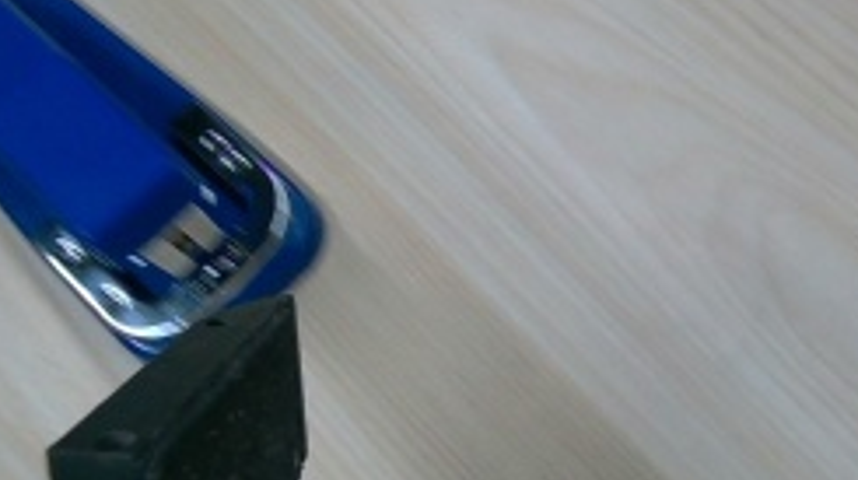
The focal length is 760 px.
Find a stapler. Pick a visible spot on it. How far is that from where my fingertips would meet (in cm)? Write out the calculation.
Where the fingertips would meet: pixel (591, 334), depth ≈ 11.2 cm
Stapler: pixel (173, 229), depth ≈ 17.0 cm
Forward = object depth - fingertip depth = 17.0 - 11.2 = 5.8 cm
Right of the fingertips ≈ -8.9 cm
Down from the fingertips ≈ -2.0 cm
Straight-line distance = sqrt(forward^2 + right^2 + down^2) = sqrt(5.8^2 + (-8.9)^2 + (-2.0)^2) = 10.8 cm
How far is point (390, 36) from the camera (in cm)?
22.0
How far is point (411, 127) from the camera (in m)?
0.21
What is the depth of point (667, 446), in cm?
18.0
